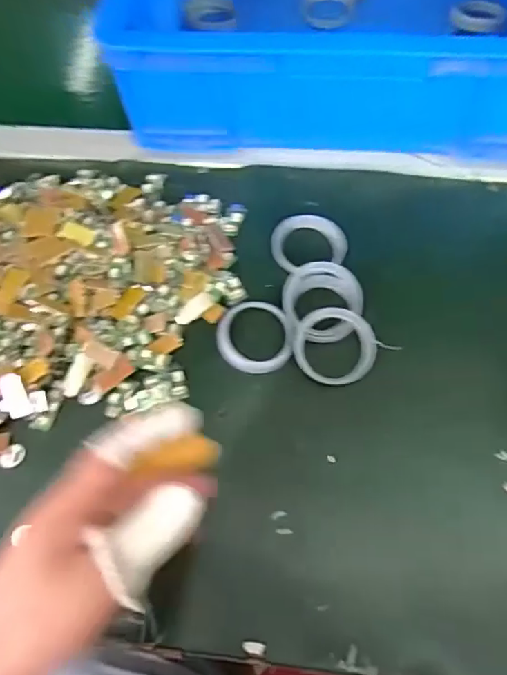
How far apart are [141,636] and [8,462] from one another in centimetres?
15.8

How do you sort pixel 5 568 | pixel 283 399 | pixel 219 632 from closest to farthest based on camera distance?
pixel 5 568
pixel 219 632
pixel 283 399

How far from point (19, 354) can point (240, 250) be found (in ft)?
0.659

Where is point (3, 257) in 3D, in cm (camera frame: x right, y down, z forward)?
(-21.3, -6.9, 45.9)

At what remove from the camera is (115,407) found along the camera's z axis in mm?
411

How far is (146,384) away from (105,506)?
157 millimetres

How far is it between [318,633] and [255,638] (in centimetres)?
3.9

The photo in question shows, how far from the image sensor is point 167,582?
1.138 ft

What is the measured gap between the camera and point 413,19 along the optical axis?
24.26 inches

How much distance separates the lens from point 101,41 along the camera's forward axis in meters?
0.439

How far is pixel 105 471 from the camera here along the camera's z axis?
27.1cm

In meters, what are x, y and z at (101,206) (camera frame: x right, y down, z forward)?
(-0.138, -0.119, 0.490)

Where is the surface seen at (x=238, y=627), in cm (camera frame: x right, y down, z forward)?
(-0.9, 18.2, 33.9)

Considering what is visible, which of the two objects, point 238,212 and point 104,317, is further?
point 238,212

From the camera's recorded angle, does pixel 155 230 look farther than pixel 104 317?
Yes

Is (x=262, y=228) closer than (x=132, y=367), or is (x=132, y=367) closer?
(x=132, y=367)

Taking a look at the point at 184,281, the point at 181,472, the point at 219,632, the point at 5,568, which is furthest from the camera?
the point at 184,281

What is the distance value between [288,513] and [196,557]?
2.68 inches

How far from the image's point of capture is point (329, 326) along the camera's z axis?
0.435m

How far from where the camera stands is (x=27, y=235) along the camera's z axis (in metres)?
0.468

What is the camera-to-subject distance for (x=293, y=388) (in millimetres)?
411

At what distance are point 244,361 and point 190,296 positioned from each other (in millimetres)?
80

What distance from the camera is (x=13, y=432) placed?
408 mm
